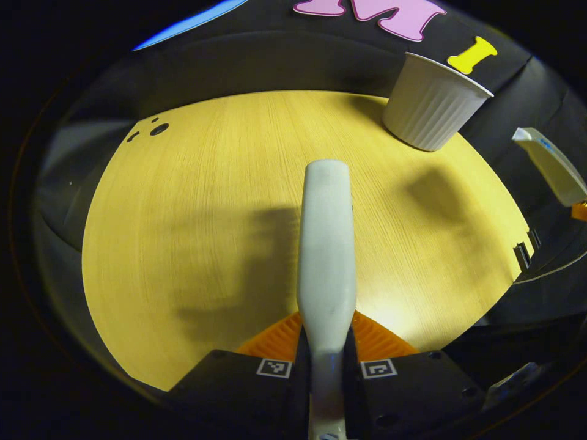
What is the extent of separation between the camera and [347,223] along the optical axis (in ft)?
0.399

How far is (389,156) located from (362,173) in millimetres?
90

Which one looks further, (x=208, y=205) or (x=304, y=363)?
(x=208, y=205)

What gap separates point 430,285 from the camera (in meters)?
0.210

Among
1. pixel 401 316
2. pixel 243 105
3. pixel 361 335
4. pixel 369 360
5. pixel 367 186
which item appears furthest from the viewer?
pixel 243 105

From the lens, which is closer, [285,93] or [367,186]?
[367,186]

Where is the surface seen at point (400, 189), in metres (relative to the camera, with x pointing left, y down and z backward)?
(-0.177, -0.061, -0.289)

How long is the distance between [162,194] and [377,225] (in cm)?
33.8

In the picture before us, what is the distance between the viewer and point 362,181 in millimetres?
291

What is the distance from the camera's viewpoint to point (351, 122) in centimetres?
37.7

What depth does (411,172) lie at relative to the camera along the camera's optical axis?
311 mm

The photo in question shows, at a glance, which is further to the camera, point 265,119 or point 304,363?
point 265,119

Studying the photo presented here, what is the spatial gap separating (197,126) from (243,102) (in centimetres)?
14.4

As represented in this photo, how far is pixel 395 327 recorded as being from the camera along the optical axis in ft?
0.612

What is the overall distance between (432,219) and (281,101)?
454 millimetres

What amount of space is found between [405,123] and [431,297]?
0.388 metres

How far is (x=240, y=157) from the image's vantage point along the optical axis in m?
0.306

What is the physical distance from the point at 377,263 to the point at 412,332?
12.3cm

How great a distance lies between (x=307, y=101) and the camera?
16.35 inches

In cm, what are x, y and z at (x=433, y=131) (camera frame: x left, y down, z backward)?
(-28.3, -21.8, -29.1)

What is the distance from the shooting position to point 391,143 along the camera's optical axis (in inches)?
13.77

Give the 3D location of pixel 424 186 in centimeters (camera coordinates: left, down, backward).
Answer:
(-23.6, -7.3, -29.6)

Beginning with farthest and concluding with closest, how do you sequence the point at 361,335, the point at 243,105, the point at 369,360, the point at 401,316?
the point at 243,105, the point at 401,316, the point at 361,335, the point at 369,360
